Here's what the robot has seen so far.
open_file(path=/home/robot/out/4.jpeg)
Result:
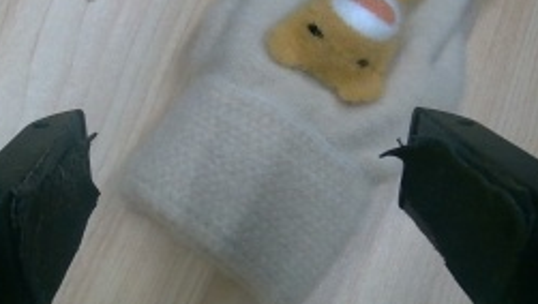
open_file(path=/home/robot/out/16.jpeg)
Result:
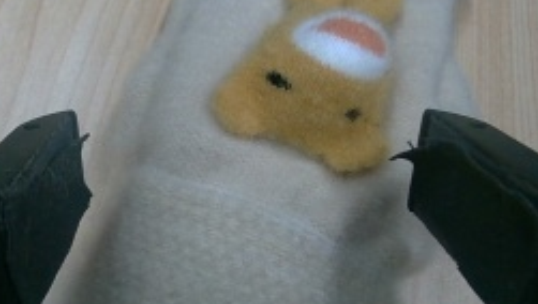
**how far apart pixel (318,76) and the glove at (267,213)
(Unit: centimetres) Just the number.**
3.1

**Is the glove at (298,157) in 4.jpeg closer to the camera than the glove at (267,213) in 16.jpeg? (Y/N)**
N

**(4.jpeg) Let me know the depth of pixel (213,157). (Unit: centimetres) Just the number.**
16.2

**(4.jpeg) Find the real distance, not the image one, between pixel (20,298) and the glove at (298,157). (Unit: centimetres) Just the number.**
9.9

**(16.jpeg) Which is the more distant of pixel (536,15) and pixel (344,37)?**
pixel (536,15)

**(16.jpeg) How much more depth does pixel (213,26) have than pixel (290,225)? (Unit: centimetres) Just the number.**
2.9

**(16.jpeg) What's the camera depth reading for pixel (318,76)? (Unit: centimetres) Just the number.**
10.1

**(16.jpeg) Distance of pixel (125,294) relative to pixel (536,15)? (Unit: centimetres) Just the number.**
19.2

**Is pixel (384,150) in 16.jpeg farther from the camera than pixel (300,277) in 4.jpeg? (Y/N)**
N

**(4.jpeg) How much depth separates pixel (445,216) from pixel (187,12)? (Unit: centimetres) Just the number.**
10.6

